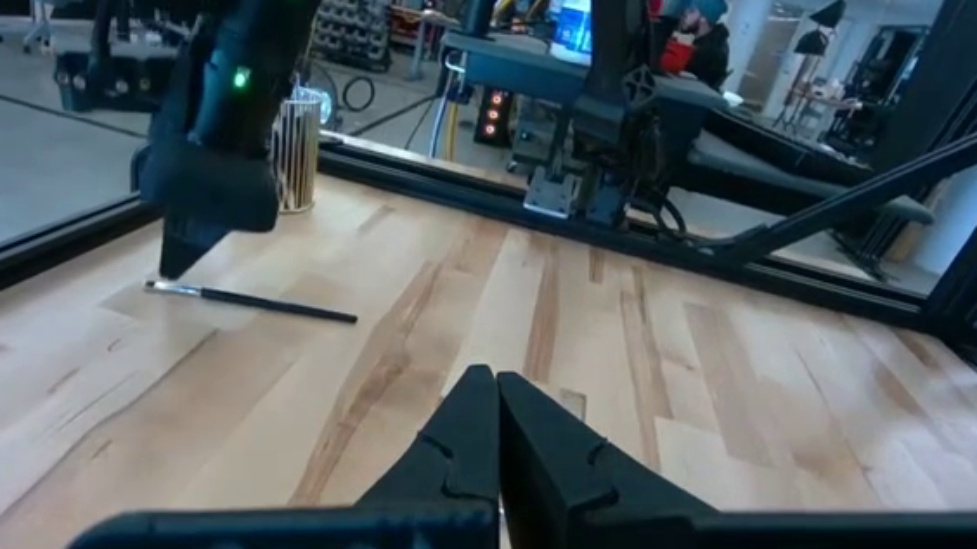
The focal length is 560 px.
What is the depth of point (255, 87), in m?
0.30
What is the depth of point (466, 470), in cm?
6.6
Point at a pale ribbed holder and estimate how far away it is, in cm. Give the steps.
Pixel: (297, 129)
Endpoints: (288, 212), (300, 86)
Size in the image = √((300 − 288)² + (212 − 86)²) = 127 px
True size ≈ 11.5 cm
Depth = focal length × true size / size in the image = 560 × 11.5 / 127 = 50.7 cm
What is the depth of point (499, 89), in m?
0.90
